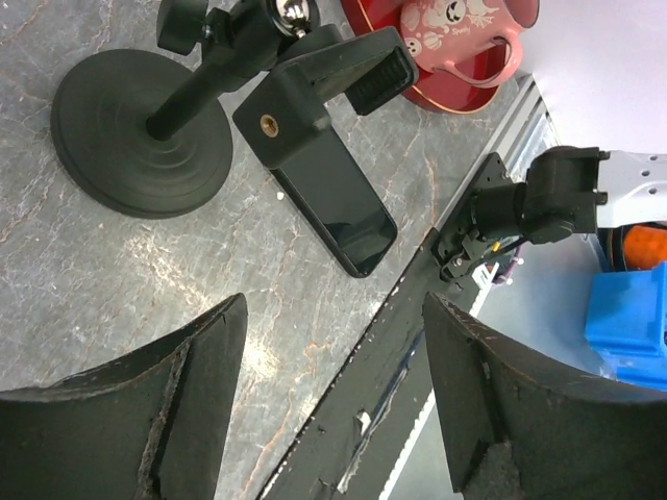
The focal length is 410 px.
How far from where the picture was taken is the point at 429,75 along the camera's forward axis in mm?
476

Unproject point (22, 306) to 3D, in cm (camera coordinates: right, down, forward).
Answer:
(-17.9, 3.1, 22.8)

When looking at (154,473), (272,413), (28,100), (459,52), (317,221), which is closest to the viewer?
(154,473)

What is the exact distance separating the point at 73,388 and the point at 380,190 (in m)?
0.369

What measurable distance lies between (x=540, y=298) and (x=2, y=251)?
633mm

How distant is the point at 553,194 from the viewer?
400 mm

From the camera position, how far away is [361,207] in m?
0.383

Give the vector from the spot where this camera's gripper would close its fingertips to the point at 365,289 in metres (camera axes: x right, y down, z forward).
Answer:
(0.027, 0.017, 0.245)

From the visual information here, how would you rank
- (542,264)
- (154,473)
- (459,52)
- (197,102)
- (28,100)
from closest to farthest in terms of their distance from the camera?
(154,473) < (197,102) < (28,100) < (459,52) < (542,264)

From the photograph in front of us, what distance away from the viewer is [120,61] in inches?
10.10

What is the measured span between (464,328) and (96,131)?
24.3 centimetres

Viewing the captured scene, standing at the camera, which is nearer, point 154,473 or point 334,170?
point 154,473

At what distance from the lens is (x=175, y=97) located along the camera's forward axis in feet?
0.712

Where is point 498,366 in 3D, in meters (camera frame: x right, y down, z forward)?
(0.032, 0.023, 0.082)

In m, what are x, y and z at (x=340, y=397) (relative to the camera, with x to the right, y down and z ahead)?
(0.001, 0.130, 0.363)

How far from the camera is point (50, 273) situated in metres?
0.237

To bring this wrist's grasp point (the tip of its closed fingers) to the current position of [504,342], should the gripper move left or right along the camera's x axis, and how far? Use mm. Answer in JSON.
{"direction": "right", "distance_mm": 41}

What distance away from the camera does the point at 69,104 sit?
0.237 metres

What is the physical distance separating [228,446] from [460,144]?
42.3 centimetres

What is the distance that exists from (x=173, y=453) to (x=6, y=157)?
0.756ft

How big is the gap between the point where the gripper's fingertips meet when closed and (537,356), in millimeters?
75

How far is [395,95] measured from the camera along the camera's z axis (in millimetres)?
173

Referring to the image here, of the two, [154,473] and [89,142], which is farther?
[89,142]

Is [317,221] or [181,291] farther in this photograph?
[317,221]

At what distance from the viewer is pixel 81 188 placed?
24.8cm

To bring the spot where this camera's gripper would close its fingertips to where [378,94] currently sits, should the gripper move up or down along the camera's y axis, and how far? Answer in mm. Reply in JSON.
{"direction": "up", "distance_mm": 87}

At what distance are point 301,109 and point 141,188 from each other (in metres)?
0.175
